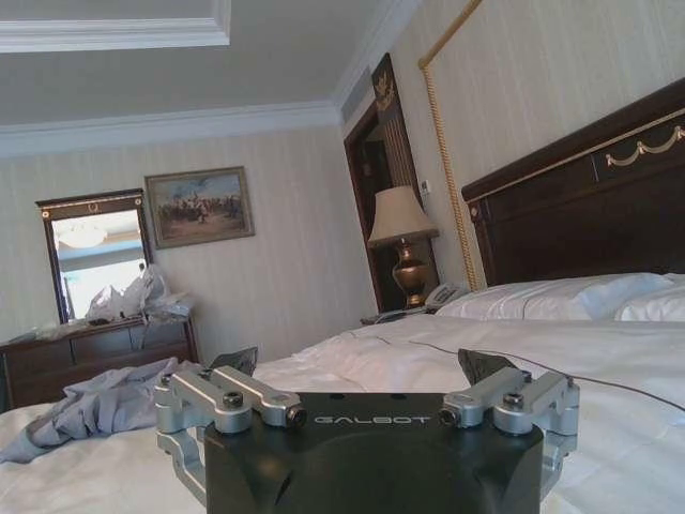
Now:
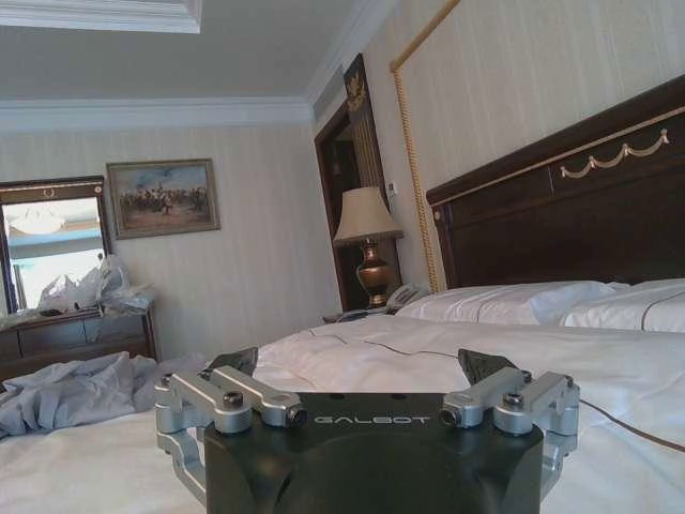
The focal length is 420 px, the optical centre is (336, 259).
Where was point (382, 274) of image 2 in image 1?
[419, 274]
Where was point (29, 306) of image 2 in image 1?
[79, 316]
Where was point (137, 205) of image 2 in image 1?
[175, 215]
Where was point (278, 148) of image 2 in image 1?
[309, 152]
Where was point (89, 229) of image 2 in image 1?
[131, 240]
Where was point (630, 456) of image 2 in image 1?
out of view
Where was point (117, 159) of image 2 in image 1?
[154, 171]
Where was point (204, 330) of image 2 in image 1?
[243, 335]
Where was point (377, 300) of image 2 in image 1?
[414, 300]
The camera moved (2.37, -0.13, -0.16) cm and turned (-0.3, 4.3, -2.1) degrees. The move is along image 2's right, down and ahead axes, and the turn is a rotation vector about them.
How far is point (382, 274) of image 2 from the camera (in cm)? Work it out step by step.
Same point in image 1: (419, 274)
Lens distortion: small
Without the rotation = (419, 274) rotated by (0.3, -4.3, 2.1) degrees = (386, 274)
Shift in x = 386 - 382 = 4 px, too small to triangulate
Estimated depth: about 251.1 cm
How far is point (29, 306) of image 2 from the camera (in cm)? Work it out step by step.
Same point in image 1: (79, 316)
Lens distortion: small
Without the rotation = (79, 316) rotated by (0.3, -4.3, 2.1) degrees = (32, 306)
Shift in x = 32 - 29 = 3 px, too small to triangulate
Estimated depth: about 300.2 cm
